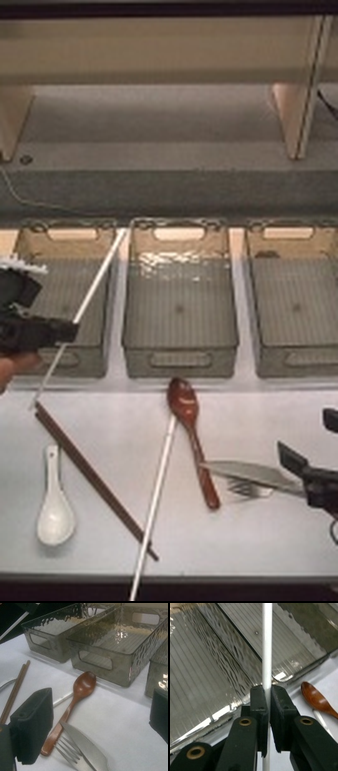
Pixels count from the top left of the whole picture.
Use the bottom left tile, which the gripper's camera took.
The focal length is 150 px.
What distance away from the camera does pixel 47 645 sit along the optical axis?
39.0 centimetres

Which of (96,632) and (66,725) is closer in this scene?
(66,725)

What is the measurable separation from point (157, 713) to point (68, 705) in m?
0.199

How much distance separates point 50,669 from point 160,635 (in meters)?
0.278

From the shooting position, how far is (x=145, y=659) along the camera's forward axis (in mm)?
325

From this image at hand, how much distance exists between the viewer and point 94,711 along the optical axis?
26.9 cm

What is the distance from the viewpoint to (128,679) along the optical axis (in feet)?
0.946

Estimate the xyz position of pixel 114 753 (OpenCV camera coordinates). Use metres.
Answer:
(0.043, 0.093, 0.210)

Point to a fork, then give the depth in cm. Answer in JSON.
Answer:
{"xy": [67, 751], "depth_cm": 21.9}

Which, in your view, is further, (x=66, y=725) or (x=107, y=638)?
(x=107, y=638)

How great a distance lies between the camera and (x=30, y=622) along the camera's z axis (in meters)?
0.436

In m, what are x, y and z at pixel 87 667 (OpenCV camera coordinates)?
(0.007, -0.043, 0.338)

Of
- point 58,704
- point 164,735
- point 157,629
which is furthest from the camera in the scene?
point 157,629

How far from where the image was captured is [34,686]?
1.119 ft

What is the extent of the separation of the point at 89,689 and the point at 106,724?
0.078m

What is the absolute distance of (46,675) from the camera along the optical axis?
367 millimetres

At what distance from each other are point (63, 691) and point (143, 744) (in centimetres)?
18.0

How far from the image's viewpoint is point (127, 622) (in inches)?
18.92

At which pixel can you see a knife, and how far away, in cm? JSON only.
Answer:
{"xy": [87, 748], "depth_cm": 21.1}
